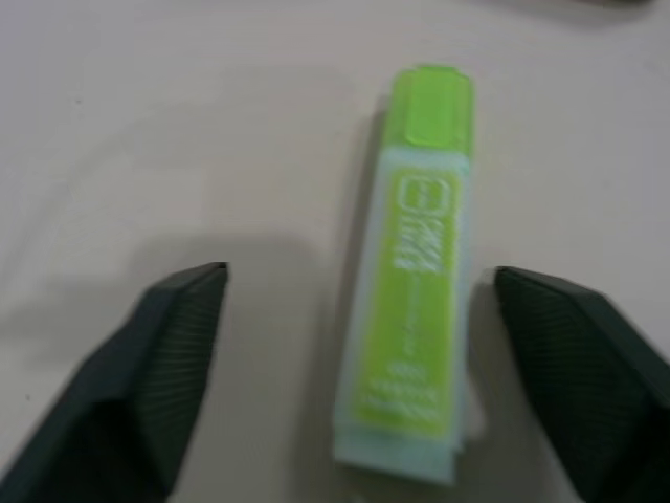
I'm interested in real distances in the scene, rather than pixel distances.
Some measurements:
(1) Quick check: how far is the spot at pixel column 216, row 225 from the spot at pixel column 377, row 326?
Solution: 6.0 centimeters.
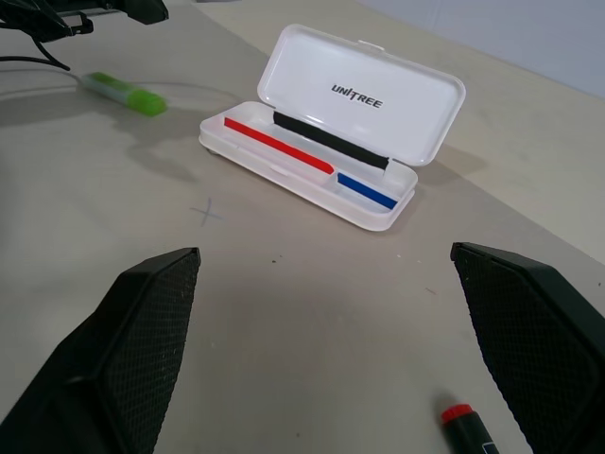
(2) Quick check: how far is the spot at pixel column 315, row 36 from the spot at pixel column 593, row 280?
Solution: 31.9 centimeters.
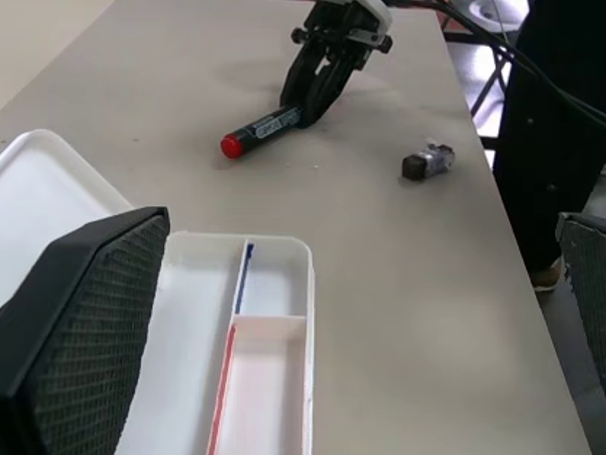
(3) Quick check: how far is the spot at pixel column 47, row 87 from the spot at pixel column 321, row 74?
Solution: 26.0 centimeters.
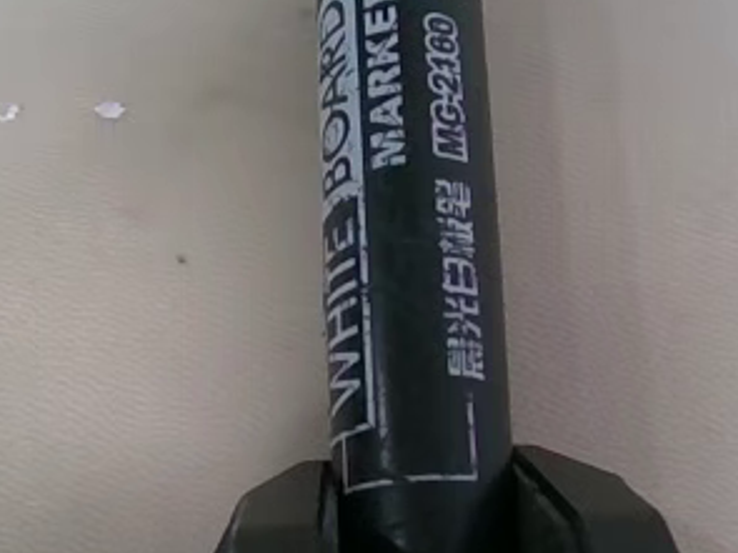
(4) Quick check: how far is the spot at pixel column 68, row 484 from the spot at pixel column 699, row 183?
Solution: 8.0 centimeters.
